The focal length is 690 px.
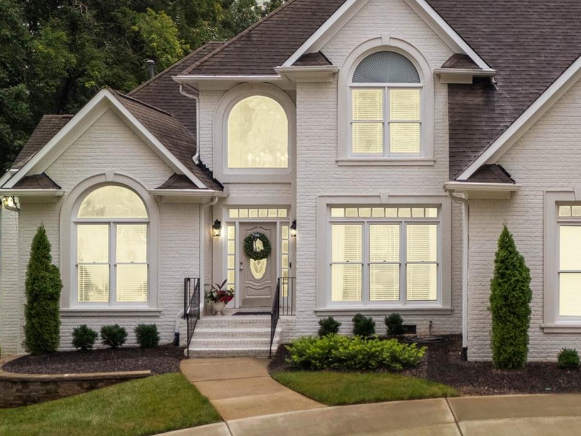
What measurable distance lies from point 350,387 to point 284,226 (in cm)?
602

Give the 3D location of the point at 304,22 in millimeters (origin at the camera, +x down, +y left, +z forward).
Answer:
(-4870, -357, 17071)

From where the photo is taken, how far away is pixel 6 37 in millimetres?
27086

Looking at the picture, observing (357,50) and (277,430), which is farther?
(357,50)

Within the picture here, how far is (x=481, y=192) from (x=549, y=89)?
91.0 inches

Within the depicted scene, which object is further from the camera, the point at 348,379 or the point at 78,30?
the point at 78,30

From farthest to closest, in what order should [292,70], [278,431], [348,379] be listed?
[292,70], [348,379], [278,431]

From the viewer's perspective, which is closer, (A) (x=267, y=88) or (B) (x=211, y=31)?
(A) (x=267, y=88)

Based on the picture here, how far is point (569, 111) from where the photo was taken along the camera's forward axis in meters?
12.2

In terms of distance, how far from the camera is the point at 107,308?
53.8ft

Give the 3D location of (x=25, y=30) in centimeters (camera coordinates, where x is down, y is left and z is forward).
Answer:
(-696, 952, 2702)

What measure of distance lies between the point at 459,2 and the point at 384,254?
6.55 metres

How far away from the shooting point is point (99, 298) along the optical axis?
651 inches

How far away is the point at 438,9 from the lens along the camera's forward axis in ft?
53.0

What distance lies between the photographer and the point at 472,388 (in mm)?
11202

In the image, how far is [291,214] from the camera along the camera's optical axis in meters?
16.5

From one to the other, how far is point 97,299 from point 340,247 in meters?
5.57

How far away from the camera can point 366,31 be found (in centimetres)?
1452

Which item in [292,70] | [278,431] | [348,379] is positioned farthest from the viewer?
[292,70]

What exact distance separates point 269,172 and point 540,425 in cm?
918

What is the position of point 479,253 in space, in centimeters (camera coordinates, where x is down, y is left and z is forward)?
(68, -355, 1262)

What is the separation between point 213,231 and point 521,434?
30.7 feet

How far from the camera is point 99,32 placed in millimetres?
30180
